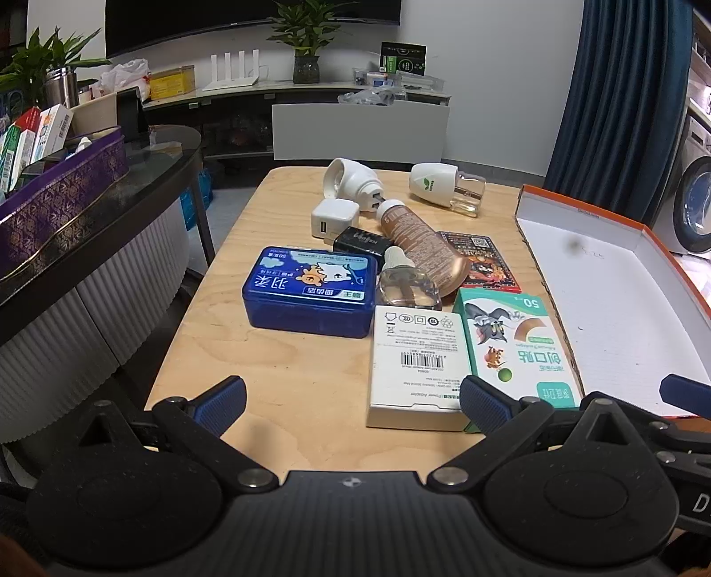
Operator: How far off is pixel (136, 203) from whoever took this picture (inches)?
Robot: 9.9 in
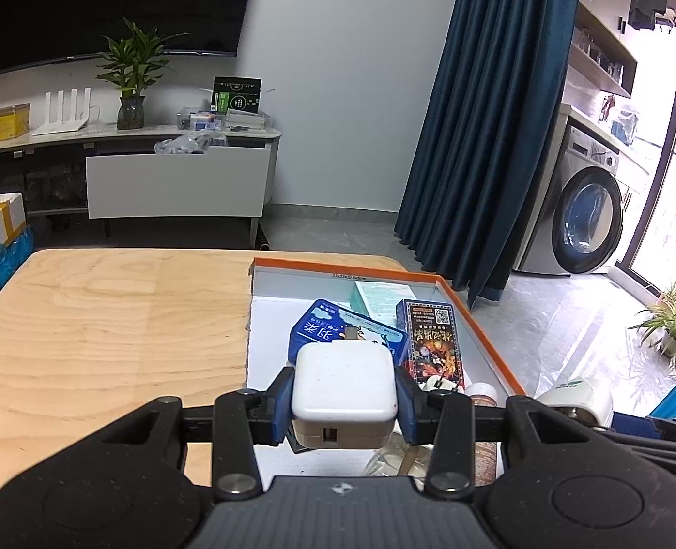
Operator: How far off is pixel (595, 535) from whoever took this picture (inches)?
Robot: 1.3 in
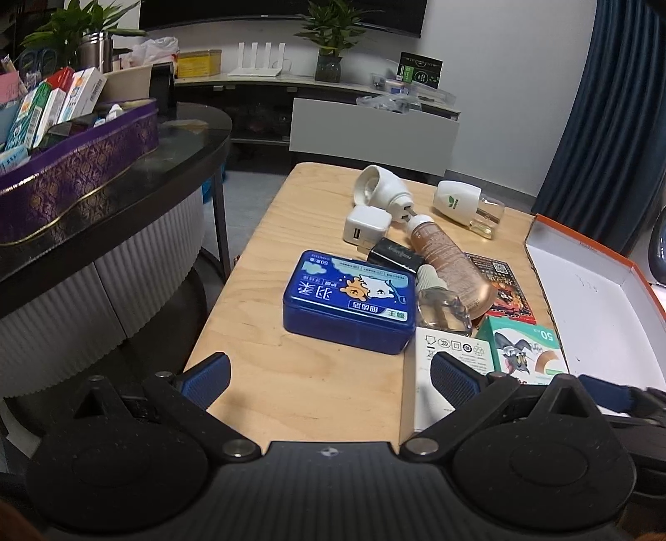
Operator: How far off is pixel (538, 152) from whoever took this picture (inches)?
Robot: 44.7 in
